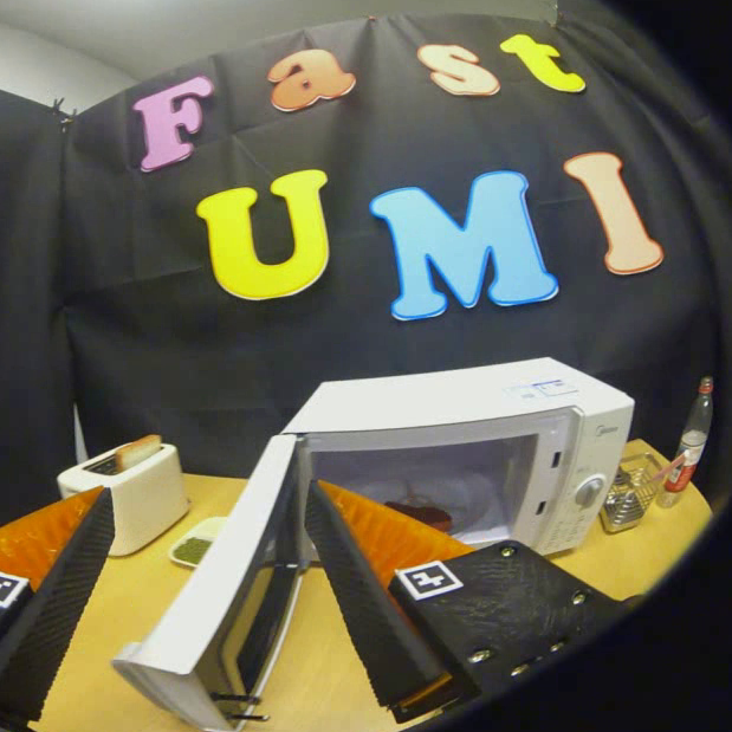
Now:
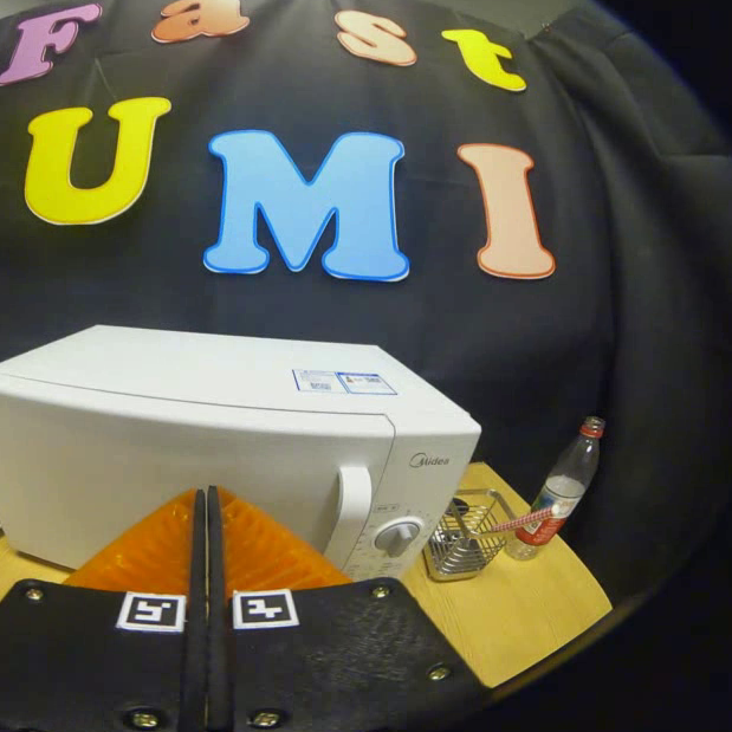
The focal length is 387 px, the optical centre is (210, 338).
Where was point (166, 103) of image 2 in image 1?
[321, 174]
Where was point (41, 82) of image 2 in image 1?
[188, 164]
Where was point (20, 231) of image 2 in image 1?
[212, 307]
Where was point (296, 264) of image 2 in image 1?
[469, 301]
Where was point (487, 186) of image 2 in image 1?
[596, 195]
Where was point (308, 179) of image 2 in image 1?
[460, 224]
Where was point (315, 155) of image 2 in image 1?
[460, 202]
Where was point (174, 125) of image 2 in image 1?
[331, 193]
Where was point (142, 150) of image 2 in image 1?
[316, 223]
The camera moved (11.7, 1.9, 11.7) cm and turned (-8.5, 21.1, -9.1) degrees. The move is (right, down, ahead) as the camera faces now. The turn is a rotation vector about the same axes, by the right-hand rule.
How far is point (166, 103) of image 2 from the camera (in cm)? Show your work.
Same point in image 1: (321, 174)
Lens distortion: too large to triangulate
Estimated depth ≈ 62.3 cm
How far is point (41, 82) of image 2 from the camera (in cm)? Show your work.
Same point in image 1: (188, 164)
Lens distortion: too large to triangulate
Estimated depth ≈ 63.8 cm
